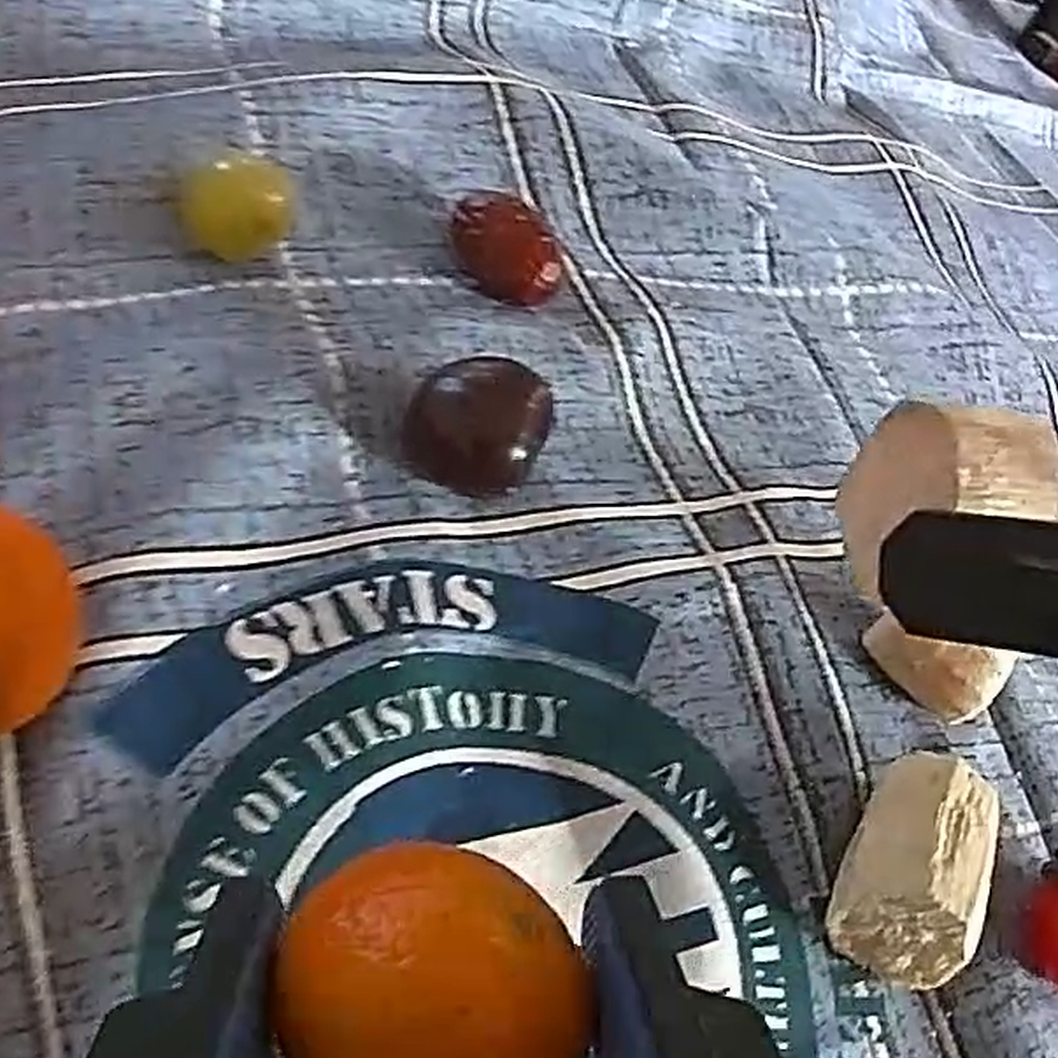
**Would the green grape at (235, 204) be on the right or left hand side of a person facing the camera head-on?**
right

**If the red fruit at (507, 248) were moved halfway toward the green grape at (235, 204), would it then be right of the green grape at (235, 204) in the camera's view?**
yes

